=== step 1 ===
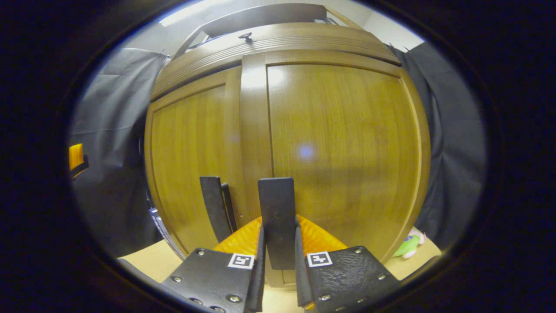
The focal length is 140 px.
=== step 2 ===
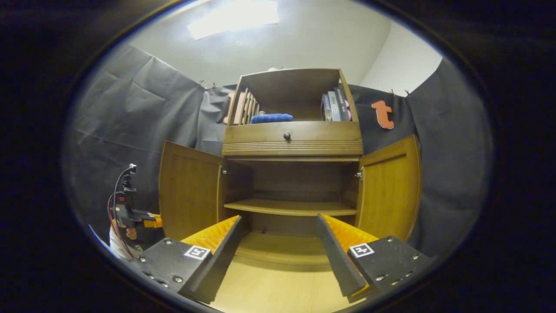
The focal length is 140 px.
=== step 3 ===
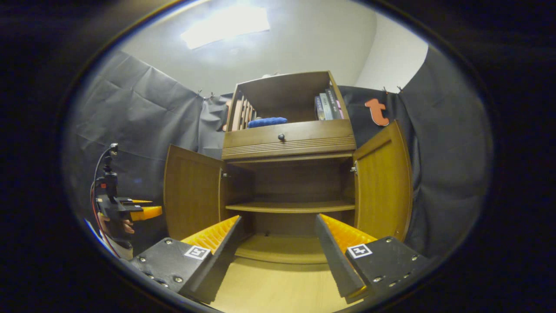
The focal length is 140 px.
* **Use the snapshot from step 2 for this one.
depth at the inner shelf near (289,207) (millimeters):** 580
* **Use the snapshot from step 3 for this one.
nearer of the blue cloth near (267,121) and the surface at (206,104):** blue cloth near (267,121)
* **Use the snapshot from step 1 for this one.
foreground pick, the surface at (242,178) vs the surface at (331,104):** surface at (331,104)
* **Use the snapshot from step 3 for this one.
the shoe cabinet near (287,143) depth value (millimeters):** 536
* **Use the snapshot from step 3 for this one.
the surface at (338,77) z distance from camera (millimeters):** 2053
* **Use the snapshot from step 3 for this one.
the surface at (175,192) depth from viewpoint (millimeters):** 332
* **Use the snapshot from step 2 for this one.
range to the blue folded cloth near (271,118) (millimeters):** 574
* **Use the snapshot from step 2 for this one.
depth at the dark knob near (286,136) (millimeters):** 498
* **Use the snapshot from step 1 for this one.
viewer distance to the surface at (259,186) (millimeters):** 111
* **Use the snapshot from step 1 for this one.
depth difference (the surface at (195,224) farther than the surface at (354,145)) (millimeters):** 59
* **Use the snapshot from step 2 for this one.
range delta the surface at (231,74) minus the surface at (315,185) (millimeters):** 1112
